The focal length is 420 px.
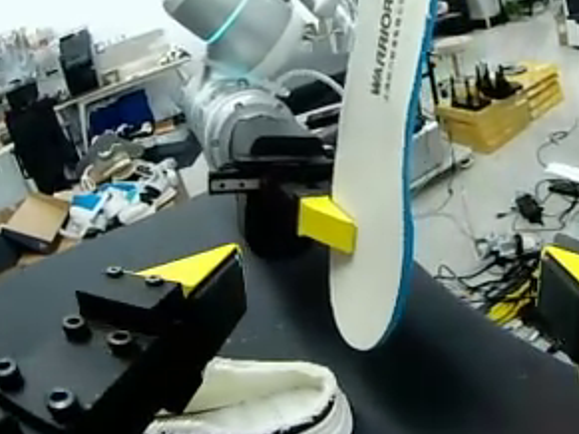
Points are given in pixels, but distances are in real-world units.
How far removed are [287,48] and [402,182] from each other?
311mm

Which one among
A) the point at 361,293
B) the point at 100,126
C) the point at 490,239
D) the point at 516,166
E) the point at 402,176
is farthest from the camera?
the point at 100,126

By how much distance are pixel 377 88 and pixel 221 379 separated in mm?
249

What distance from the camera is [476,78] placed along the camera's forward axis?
216.8cm

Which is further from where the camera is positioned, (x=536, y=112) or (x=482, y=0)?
(x=482, y=0)

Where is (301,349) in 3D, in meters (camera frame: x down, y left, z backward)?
(0.128, -0.006, -0.392)

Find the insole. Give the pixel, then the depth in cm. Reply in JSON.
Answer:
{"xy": [385, 138], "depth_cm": 20.7}

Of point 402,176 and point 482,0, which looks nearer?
point 402,176

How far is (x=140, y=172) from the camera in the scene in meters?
1.53

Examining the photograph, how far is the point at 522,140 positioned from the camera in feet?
6.93

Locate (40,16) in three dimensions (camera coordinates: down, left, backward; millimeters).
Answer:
(-1887, 2921, -3721)

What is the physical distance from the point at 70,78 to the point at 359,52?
4.60 meters

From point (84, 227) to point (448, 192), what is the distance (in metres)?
1.61

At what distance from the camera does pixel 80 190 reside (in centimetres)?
157.6

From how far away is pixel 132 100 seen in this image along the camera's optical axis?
4.21 metres

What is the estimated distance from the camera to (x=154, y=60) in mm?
4312

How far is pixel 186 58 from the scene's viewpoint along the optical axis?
13.667ft

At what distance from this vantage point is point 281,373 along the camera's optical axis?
319 millimetres

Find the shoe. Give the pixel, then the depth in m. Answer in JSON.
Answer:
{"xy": [233, 433], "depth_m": 0.254}
